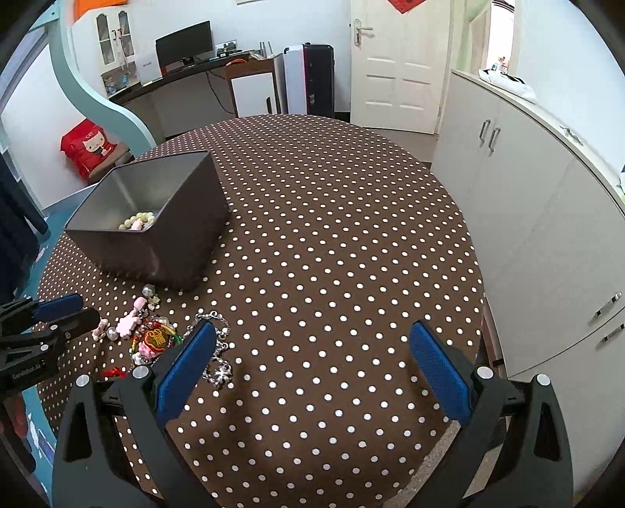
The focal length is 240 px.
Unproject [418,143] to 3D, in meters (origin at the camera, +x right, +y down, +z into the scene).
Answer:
(0.912, -0.949, 1.765)

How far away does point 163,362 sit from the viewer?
0.071m

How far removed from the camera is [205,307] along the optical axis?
162 mm

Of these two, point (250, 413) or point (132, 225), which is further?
point (132, 225)

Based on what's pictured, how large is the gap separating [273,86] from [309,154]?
1328 mm

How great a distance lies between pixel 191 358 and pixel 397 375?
4.49 inches

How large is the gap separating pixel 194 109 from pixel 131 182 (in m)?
2.242

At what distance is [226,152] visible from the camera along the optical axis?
308mm

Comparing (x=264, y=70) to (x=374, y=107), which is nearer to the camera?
(x=264, y=70)

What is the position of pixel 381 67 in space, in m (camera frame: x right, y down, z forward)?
(0.560, -1.521, 1.459)

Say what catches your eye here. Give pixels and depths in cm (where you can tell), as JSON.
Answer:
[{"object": "table", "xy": [332, 176], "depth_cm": 25.1}, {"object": "silver chain", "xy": [217, 352]}]

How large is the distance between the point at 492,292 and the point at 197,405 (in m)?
1.017

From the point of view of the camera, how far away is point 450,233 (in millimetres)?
193

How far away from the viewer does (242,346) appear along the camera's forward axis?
0.472ft

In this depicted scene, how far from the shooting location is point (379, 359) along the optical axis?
0.135 metres

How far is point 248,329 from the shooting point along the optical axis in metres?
0.151

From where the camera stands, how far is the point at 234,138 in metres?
0.340

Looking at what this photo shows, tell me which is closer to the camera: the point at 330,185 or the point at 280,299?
the point at 280,299
